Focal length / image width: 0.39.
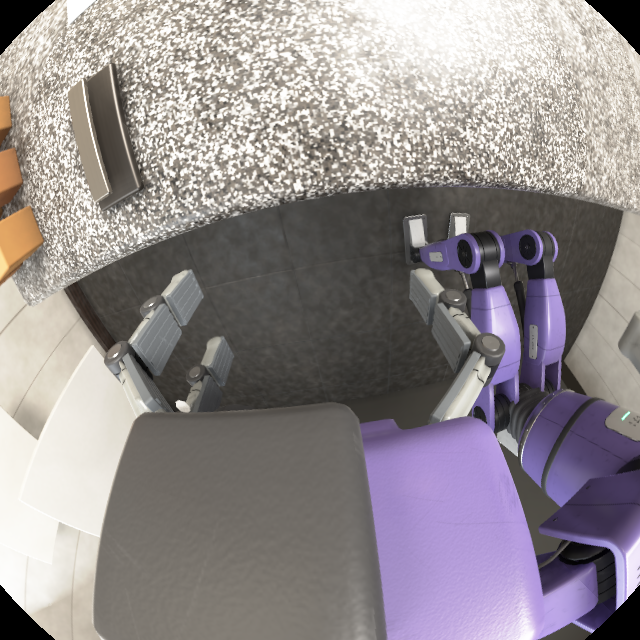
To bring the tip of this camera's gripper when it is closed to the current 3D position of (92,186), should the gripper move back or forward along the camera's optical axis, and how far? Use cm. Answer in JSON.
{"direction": "back", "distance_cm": 5.5}

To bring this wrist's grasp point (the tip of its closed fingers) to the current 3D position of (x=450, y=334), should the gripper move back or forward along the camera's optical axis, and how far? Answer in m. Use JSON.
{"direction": "back", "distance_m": 0.052}

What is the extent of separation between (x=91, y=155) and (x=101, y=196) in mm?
31

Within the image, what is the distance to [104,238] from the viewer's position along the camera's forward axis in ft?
0.47

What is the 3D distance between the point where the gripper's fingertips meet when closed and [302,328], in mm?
1030

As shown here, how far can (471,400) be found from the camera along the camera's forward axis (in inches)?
2.99

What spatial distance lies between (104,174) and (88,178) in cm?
1.5

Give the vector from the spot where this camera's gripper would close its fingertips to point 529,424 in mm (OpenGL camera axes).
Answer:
(446, -231, -208)

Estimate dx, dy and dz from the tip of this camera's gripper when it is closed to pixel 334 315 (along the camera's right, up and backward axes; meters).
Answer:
(0.073, 0.008, -0.988)

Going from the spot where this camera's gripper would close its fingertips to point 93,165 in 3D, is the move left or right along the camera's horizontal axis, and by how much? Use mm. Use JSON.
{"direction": "left", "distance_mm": 137}

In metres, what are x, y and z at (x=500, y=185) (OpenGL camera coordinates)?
(0.142, 0.106, -0.140)

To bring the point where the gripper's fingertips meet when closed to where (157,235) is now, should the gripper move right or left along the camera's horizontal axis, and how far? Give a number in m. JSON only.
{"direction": "left", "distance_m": 0.115}

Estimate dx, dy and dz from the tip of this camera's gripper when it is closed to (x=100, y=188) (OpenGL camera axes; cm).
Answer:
(-13.4, 7.2, 5.3)

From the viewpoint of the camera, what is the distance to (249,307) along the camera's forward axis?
108.9 centimetres

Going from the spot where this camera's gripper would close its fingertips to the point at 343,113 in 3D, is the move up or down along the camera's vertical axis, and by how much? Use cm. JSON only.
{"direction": "up", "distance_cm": 11.0}

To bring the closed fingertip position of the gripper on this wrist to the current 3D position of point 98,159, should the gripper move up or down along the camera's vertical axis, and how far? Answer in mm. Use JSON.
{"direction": "up", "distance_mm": 88}

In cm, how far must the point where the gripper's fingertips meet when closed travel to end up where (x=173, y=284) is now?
8.1

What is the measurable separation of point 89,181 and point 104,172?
0.048ft

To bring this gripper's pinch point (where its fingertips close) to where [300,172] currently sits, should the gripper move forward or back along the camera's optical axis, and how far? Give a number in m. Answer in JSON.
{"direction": "back", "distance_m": 0.018}

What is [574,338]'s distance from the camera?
144.2cm
